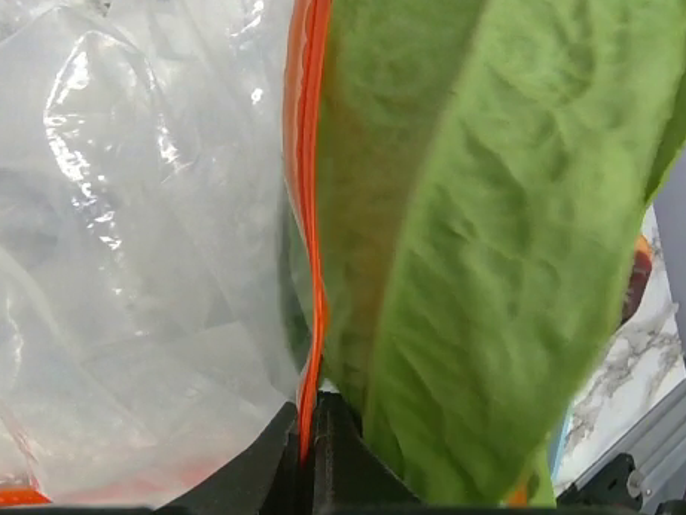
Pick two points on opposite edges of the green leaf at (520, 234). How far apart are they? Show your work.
Physical size ≈ 6.2 cm
Endpoints: (318, 230), (634, 237)
Apparent size = sqrt((634 - 318)^2 + (237 - 230)^2) = 316 px
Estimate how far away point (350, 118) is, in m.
0.12
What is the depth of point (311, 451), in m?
0.10
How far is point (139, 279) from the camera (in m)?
0.33
